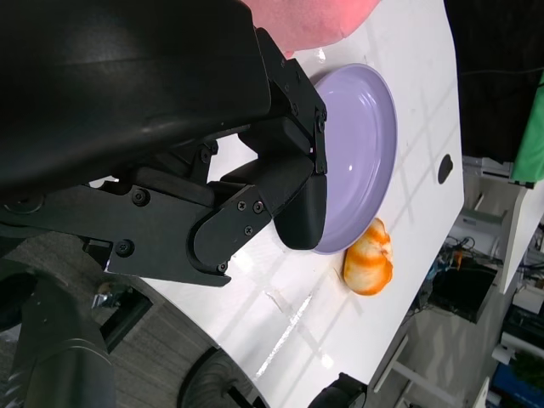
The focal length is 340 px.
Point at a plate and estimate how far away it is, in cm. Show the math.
Position in the image: (361, 116)
Edge pixels: (355, 241), (357, 64)
Span in the image = sqrt((357 - 355)^2 + (241 - 64)^2) = 177 px
Physical span: about 20.3 cm
Depth = focal length * physical span / span in the image = 340 * 20.3 / 177 = 39.0 cm
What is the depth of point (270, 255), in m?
0.349
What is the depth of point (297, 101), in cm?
12.4
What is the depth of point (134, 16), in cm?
6.1
